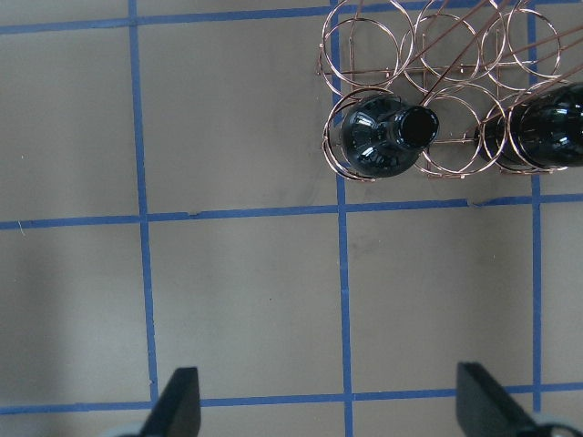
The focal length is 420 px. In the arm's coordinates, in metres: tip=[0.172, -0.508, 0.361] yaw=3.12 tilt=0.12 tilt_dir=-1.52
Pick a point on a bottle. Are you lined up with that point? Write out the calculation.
Bottle: pixel (375, 120)
Going straight down, the gripper lands at: (306, 266)
Gap right in the image ≈ 0.054 m
Gap up in the image ≈ 0.135 m
Image right, in the arm's axes = (cos(yaw), sin(yaw)) = (cos(3.12), sin(3.12)) = (-1.000, 0.022)
Image up, in the arm's axes = (-sin(yaw), cos(yaw)) = (-0.022, -1.000)
Move = gap right × image right + gap up × image up = 0.054 × (-1.000, 0.022) + 0.135 × (-0.022, -1.000) = (-0.057, -0.134) m
New position = tip + move = (0.172, -0.508) + (-0.057, -0.134) = (0.115, -0.642) m
Distance to move = √((-0.057)² + (-0.134)²) = 0.146 m
Lined up (within 0.02 m)? 0.146 ≥ 0.02, so no
